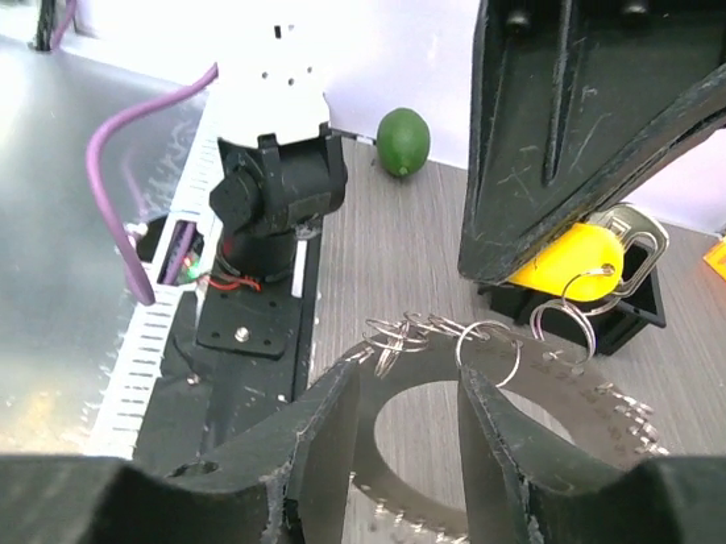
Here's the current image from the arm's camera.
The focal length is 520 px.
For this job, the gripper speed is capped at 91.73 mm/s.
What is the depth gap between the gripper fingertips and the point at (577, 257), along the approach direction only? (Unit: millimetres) Along where the gripper points, the separation between its tips and the point at (577, 257) is 27 millimetres.
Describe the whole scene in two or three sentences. Black gripper fingers reach in from the bottom over a flat grey ring-shaped piece with thin metal loops around its edge. A large black part comes in from the upper right next to a yellow object with metal rings, and a black open container sits behind it. Further back are a green oval object and a black and white mechanism, with a purple cable on the left.
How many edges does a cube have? A cube has twelve edges.
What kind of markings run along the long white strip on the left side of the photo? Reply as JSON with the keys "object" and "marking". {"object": "long white strip", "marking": "repeated short dark tick marks"}
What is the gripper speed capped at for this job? The gripper speed is capped at 91.73 mm/s.
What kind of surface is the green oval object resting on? A grey wood-grain surface
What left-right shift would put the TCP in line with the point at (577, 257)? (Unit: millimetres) Lining my fingers up with the point at (577, 257) takes a sideways move of 49 millimetres to the right.
